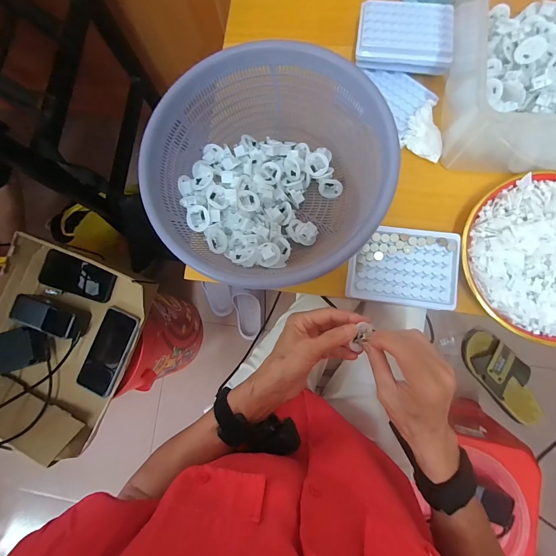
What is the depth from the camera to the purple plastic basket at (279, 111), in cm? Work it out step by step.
Opposite edges: (137, 163), (400, 163)
Physical span parallel to the image plane ≈ 33.8 cm
Apparent span = 400 − 137 = 263 px
Focal length ≈ 290 px
Depth = focal length × physical span ÷ apparent span = 290 × 33.8 ÷ 263 = 37.3 cm
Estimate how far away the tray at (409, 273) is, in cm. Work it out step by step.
Opposite edges: (349, 261), (458, 272)
Physical span parallel to the image plane ≈ 14.3 cm
Apparent span = √((458 − 349)² + (272 − 261)²) = 110 px
Depth = focal length × physical span ÷ apparent span = 290 × 14.3 ÷ 110 = 37.7 cm
